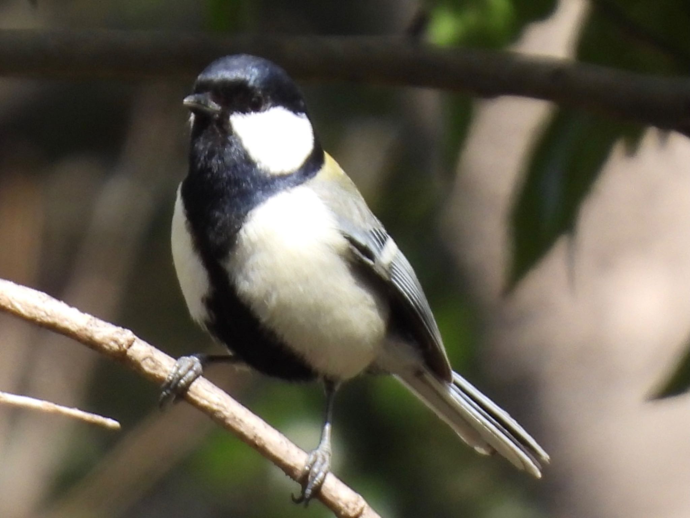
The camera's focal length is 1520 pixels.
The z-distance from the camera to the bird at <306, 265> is 36 centimetres.
